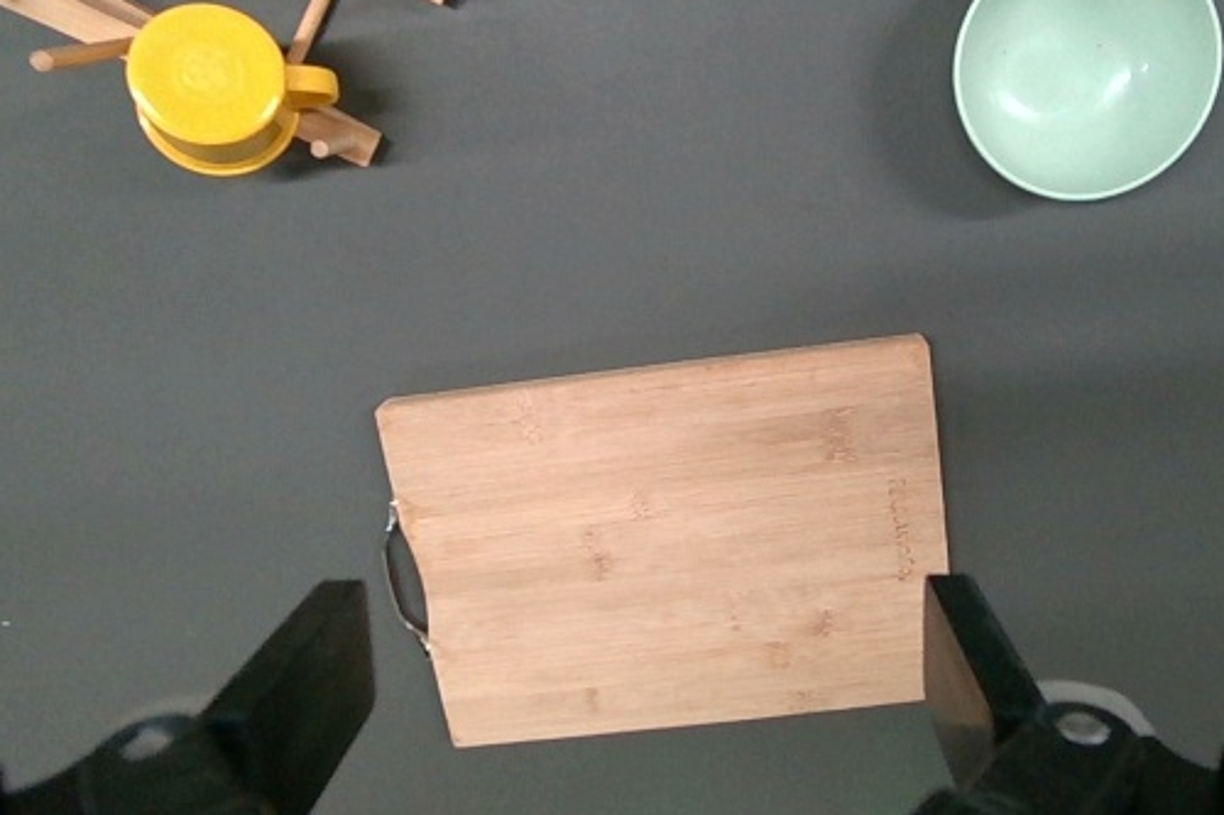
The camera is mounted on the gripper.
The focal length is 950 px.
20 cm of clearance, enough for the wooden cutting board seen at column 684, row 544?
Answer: No.
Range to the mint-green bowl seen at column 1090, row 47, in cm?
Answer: 51.7 cm.
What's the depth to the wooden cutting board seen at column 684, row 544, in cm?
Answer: Somewhere near 58.3 cm.
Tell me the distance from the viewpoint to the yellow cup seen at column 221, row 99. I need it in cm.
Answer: The yellow cup seen at column 221, row 99 sits about 44.1 cm away.
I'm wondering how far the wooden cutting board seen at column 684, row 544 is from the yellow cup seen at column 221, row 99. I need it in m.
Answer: Estimated: 0.356 m.
